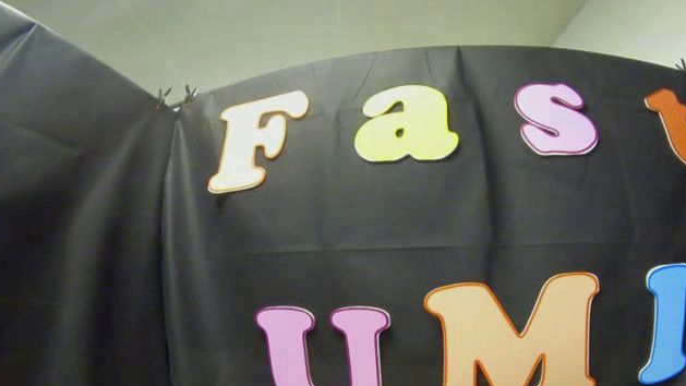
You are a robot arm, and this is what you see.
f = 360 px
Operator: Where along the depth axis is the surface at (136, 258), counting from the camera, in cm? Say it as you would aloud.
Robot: seventy-five centimetres
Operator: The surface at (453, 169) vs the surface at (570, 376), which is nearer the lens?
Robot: the surface at (570, 376)
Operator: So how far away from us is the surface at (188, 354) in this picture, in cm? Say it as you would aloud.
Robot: seventy-one centimetres
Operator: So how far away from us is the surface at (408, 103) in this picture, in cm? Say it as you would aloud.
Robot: eighty centimetres
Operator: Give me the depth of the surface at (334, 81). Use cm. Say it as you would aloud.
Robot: ninety-one centimetres
